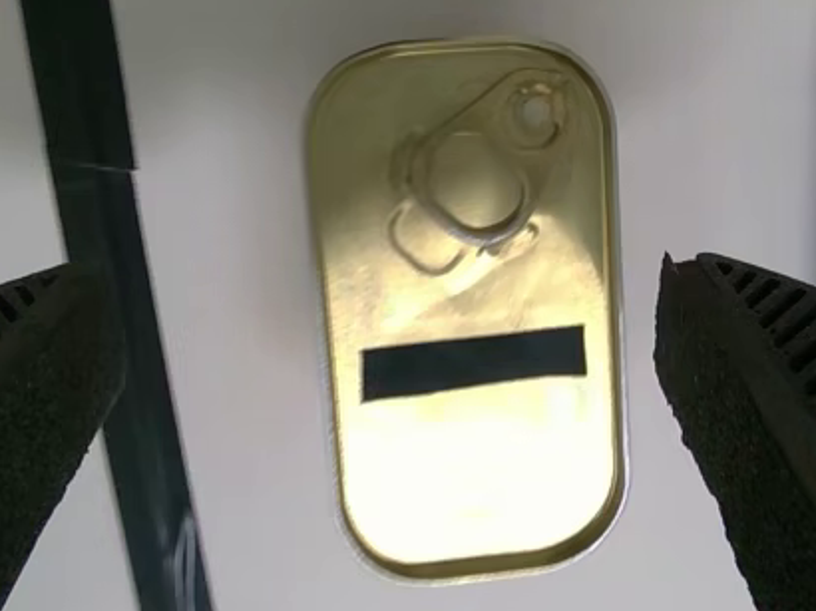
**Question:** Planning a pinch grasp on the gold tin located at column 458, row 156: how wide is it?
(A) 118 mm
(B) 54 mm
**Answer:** (B) 54 mm

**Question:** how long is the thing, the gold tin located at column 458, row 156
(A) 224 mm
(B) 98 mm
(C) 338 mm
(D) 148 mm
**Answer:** (B) 98 mm

